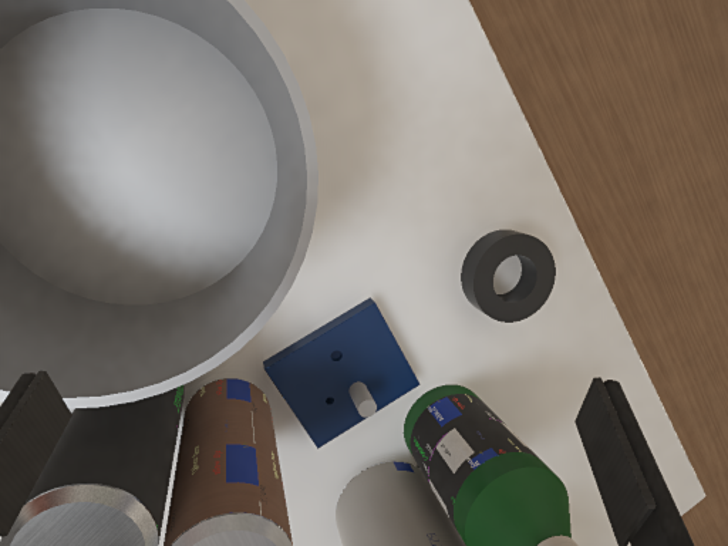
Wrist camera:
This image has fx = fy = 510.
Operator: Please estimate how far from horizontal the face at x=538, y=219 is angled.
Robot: 0°
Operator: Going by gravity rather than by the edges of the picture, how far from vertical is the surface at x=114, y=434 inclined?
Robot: 0°
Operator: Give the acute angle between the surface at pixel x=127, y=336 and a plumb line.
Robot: 0°
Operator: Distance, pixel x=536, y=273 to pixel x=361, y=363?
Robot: 13.0 cm
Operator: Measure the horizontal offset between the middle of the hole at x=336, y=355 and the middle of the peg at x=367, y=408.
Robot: 2.9 cm
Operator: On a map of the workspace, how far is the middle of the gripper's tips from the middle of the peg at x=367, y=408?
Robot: 12.2 cm
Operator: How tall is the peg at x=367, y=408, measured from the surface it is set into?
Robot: 2.5 cm
